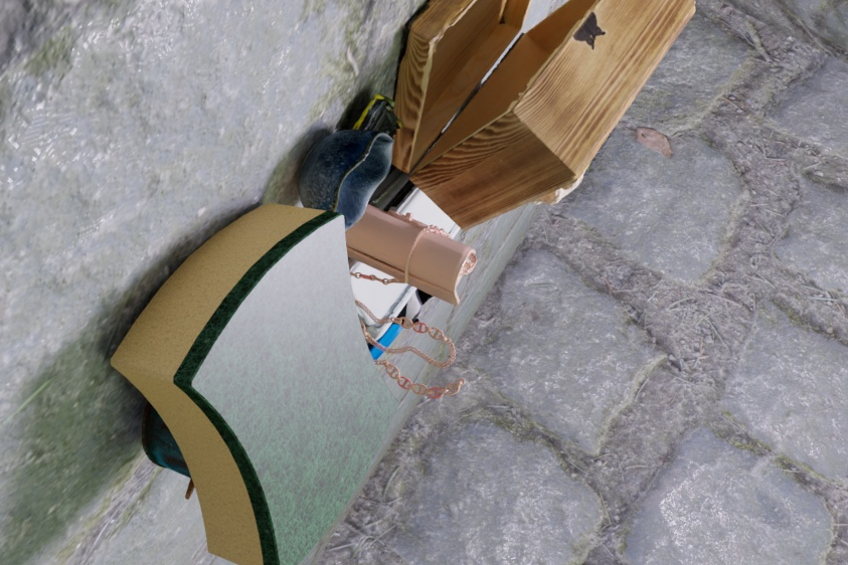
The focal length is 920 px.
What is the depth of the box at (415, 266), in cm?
112.4
